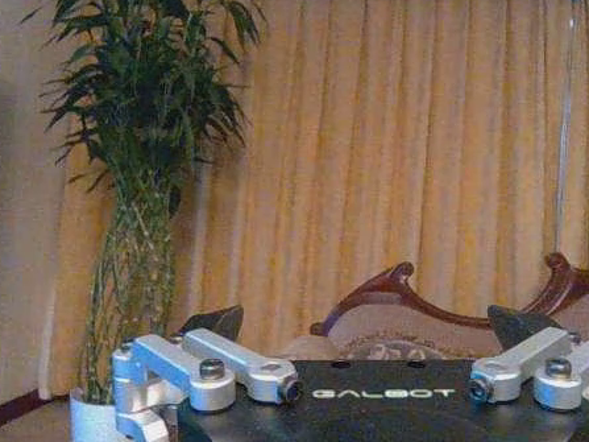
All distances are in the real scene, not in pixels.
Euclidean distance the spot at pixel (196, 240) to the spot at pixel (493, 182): 1.49 m
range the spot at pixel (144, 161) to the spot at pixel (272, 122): 0.82 m
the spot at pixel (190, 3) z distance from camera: 2.45 m
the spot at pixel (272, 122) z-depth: 2.61 m
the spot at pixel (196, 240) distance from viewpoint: 2.67 m
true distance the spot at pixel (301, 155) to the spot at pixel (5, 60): 1.40 m
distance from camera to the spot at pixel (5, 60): 2.39 m
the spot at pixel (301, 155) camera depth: 2.58 m
